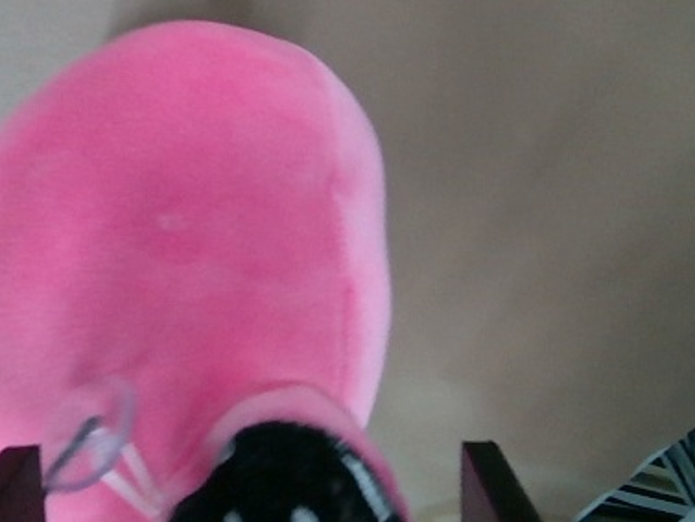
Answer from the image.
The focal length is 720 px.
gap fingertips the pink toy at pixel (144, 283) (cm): 12
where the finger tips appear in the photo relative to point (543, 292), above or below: below
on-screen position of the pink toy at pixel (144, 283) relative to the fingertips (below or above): above
